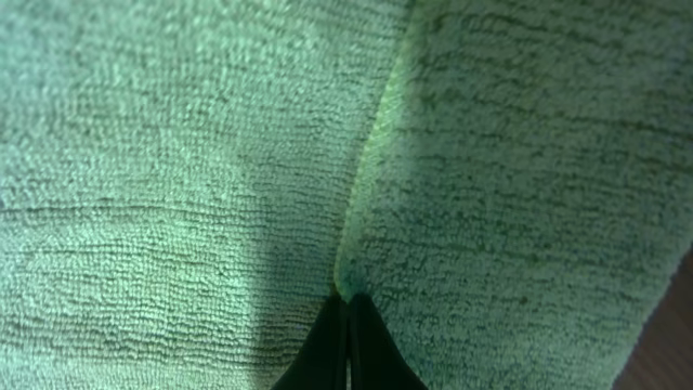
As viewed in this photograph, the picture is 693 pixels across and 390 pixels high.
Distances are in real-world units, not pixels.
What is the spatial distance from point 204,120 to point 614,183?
0.10 meters

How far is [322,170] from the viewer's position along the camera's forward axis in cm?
7.6

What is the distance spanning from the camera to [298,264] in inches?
3.35

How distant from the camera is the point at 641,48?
3.05 inches

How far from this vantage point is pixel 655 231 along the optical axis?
0.320 ft

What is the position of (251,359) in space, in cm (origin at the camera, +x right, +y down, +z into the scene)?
(-2.4, 4.4, 9.2)

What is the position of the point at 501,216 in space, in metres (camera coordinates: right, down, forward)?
(0.041, 0.006, 0.091)

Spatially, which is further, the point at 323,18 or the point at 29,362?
the point at 29,362

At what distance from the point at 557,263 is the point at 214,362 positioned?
0.10 meters

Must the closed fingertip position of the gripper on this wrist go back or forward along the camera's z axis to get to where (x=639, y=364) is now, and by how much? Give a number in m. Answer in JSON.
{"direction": "forward", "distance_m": 0.024}

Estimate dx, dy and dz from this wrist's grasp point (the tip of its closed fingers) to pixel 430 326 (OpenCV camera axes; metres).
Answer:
(0.025, 0.003, 0.004)

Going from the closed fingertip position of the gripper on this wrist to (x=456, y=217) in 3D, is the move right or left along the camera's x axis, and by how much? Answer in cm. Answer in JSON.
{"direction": "right", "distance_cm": 2.8}

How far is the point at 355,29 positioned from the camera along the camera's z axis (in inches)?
2.57

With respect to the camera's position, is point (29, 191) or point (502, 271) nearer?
point (29, 191)

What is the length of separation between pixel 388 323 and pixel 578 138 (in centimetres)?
6.8

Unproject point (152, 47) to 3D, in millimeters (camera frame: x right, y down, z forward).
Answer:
(-34, -26, 63)

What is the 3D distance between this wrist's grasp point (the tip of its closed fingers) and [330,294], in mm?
10

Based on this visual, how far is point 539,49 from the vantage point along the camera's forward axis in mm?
76

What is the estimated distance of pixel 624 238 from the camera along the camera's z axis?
97 millimetres

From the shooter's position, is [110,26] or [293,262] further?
[293,262]

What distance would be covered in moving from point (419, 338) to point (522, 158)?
5.6cm

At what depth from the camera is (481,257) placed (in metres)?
0.09

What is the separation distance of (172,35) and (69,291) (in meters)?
0.06

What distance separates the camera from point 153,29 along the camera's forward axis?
62 mm
